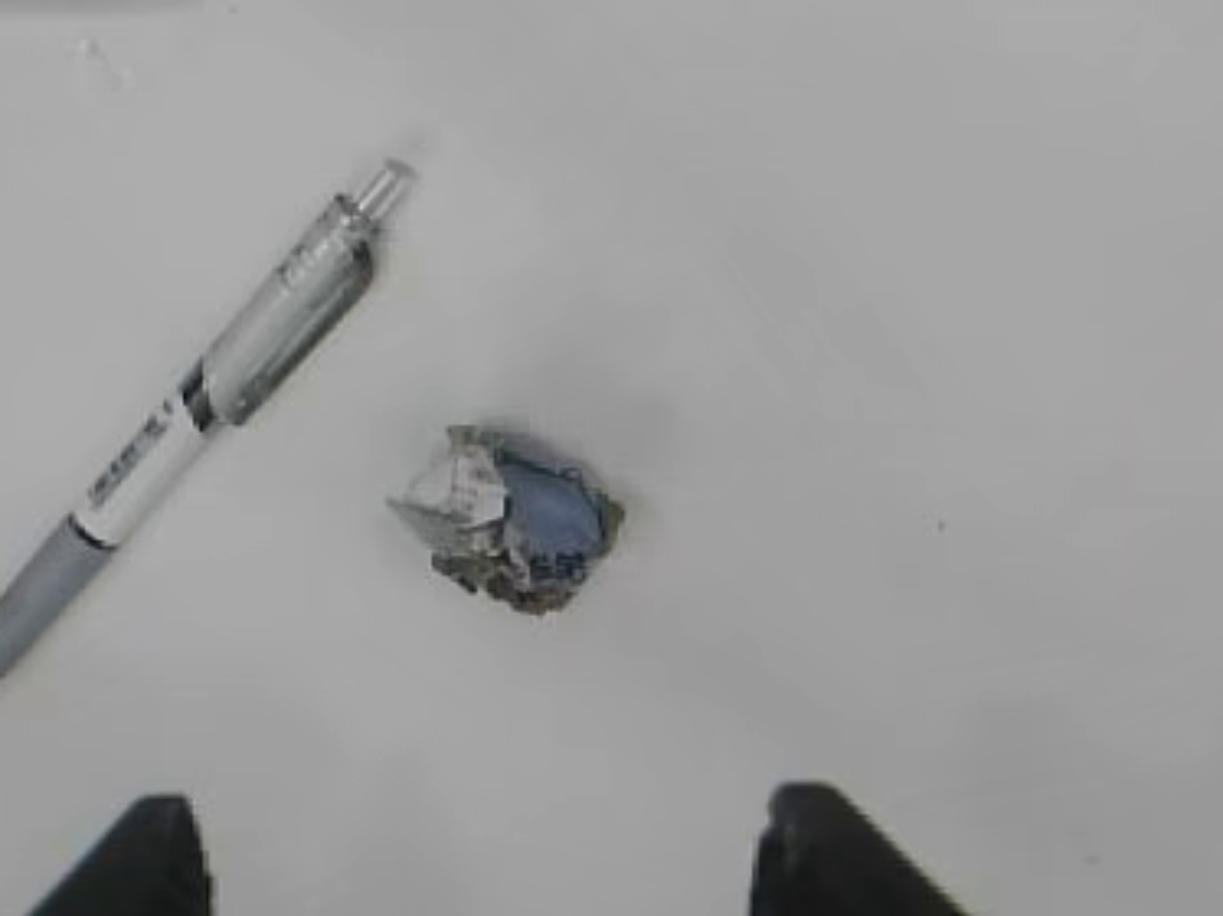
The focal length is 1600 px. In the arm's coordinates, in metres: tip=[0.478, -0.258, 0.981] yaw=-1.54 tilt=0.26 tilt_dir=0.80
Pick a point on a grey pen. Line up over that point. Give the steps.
Grey pen: at (328, 269)
Going straight down, the gripper lands at: (632, 393)
Error right in the picture ≈ -0.057 m
Error up in the picture ≈ 0.024 m
Picture right, in the arm's axes = (cos(yaw), sin(yaw)) = (cos(-1.54), sin(-1.54)) = (0.031, -1.000)
Picture up, in the arm's axes = (-sin(yaw), cos(yaw)) = (1.000, 0.031)
Move = error right · picture right + error up · picture up = -0.057 · (0.031, -1.000) + 0.024 · (1.000, 0.031) = (0.022, 0.058) m
New position = tip + move = (0.478, -0.258) + (0.022, 0.058) = (0.500, -0.200) m
Distance to move = √(0.022² + 0.058²) = 0.062 m
Lined up before the move (within 0.02 m)? 0.062 ≥ 0.02, so no
